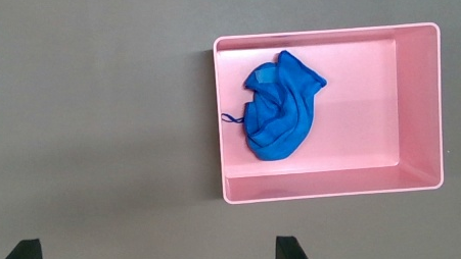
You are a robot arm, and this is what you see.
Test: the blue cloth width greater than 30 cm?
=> no
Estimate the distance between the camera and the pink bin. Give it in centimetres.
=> 66.5 cm
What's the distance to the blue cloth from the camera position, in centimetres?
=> 63.5 cm
